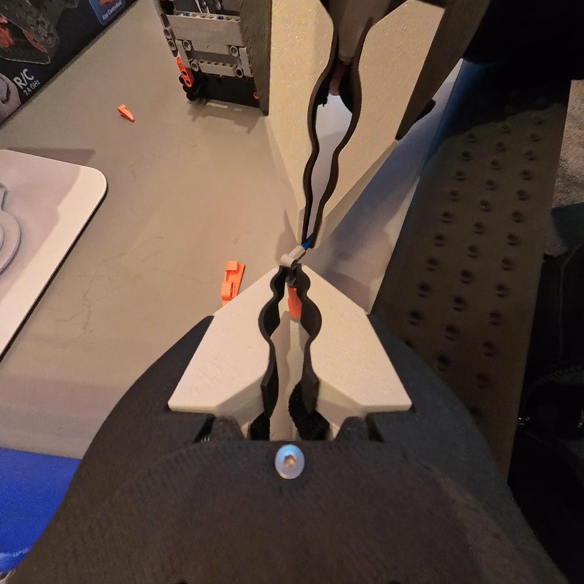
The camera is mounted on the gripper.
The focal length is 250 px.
For the light grey connector at column 292, row 256 versus the half-built grey block model at column 211, row 57, the deeper object is the half-built grey block model.
The range from the camera to the printed box at column 28, row 53 is 28.2 cm.
The depth at the thin blue pin at column 307, row 245 is 14.6 cm.
In this image, the depth of pixel column 90, row 425 is roughly 17.5 cm.
Of the pair pixel column 416, row 518 and pixel column 126, row 28, the one farther out is pixel column 126, row 28.
